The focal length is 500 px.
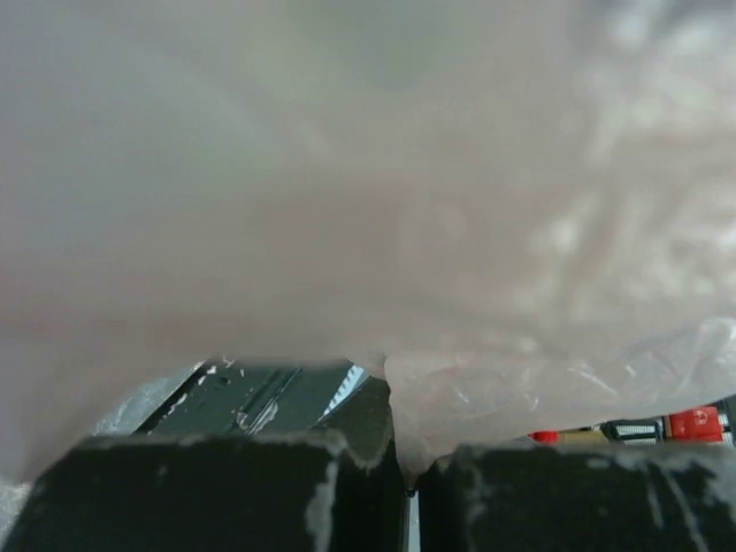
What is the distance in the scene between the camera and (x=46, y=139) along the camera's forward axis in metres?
0.074

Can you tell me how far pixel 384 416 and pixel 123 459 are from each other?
5.3 centimetres

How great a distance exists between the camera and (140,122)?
73mm

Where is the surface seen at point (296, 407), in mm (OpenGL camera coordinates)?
(-63, -117, -450)

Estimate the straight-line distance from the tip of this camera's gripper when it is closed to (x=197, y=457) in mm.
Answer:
118

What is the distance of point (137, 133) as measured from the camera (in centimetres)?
7.3

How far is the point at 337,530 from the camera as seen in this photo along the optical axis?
35 mm

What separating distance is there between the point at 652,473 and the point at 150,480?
1.26 inches

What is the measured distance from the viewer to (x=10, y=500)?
278 millimetres

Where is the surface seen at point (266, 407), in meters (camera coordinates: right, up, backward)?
(-0.084, -0.110, -0.424)

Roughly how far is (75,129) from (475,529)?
0.242 ft

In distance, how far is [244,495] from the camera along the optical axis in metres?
0.032

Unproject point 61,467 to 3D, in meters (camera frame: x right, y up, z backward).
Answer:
(-0.020, -0.012, -0.034)

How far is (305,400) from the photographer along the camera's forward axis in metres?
0.460

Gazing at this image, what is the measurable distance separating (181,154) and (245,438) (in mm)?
51

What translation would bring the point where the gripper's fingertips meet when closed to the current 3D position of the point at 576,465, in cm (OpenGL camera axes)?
(0.0, 0.7, 11.8)

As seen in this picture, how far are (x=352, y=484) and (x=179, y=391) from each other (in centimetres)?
36.0

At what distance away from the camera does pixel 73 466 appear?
0.114 feet

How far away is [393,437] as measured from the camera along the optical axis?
0.073 meters
